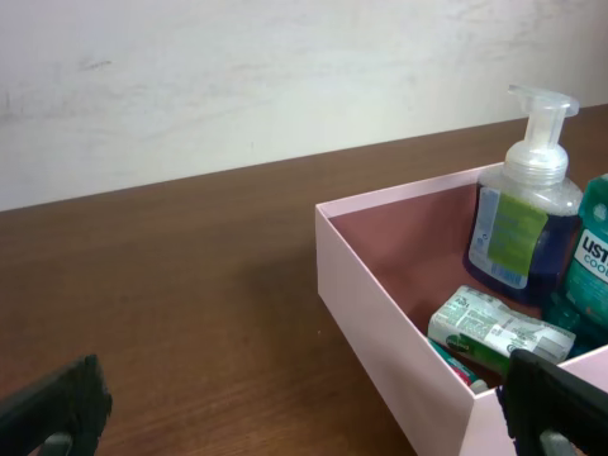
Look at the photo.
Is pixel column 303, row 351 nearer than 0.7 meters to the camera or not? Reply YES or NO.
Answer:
YES.
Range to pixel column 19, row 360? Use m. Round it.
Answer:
About 0.33 meters from the camera.
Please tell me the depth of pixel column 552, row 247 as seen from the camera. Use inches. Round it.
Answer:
Pixel column 552, row 247 sits about 12 inches away.
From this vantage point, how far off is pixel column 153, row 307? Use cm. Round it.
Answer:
Close to 38 centimeters.
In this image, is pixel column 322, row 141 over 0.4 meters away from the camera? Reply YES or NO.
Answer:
YES.
